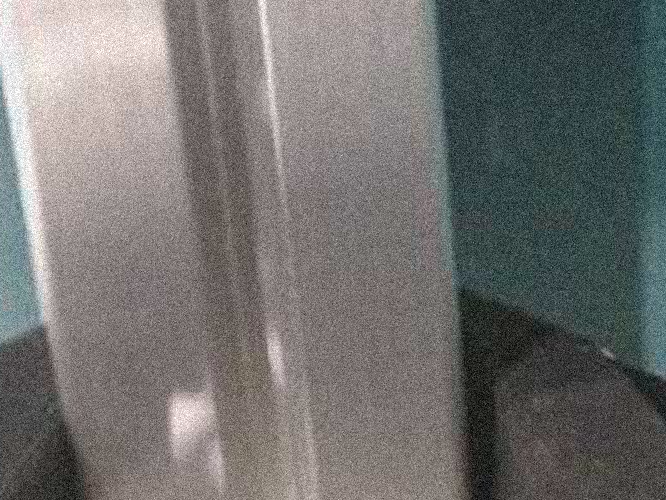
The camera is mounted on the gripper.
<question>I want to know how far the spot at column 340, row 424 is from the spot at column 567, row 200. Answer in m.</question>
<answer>0.061 m.</answer>
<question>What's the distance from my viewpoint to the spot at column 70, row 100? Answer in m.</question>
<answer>0.108 m.</answer>
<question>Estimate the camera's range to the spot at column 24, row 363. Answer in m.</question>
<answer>0.123 m.</answer>
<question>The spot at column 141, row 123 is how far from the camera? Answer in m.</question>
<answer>0.108 m.</answer>
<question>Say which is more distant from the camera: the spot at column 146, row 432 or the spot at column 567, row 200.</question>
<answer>The spot at column 567, row 200.</answer>
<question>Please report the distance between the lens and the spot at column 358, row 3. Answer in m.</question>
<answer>0.108 m.</answer>
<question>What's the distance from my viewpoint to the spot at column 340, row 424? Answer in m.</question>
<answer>0.116 m.</answer>
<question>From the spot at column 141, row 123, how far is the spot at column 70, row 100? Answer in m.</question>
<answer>0.005 m.</answer>
